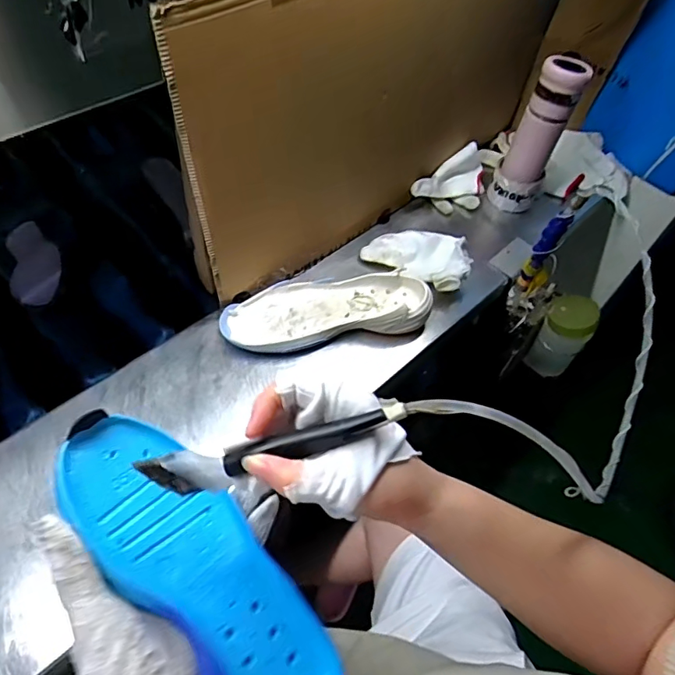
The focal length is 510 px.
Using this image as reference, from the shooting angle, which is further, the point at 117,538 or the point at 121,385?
the point at 121,385

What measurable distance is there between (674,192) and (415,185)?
565 mm

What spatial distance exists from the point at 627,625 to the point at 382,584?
41.7 cm

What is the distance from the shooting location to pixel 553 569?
0.328 m

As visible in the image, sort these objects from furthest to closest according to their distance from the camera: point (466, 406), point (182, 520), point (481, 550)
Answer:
point (182, 520), point (481, 550), point (466, 406)

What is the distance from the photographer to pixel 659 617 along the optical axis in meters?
0.323

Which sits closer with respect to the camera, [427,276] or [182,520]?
[182,520]

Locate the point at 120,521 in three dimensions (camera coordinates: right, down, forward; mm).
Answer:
(-142, 120, 333)

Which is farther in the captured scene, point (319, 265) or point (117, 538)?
point (319, 265)

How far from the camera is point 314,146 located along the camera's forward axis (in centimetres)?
81.0

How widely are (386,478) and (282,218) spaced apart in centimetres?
62.7

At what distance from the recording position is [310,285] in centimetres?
74.0

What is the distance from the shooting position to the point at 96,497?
0.330m

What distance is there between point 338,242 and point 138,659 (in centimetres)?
62.8

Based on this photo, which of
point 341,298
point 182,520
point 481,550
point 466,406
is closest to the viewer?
point 466,406

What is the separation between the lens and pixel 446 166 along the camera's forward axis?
892 mm

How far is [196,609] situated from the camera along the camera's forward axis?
12.80 inches

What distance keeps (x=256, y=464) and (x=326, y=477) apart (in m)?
0.042

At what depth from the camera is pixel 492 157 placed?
3.322 ft

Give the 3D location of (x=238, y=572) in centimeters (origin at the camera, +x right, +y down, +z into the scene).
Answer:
(-6.8, 16.2, 35.2)

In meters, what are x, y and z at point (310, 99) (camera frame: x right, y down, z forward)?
(-0.042, -0.370, 0.792)

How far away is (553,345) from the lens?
85.4 centimetres

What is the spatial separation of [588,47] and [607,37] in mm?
32
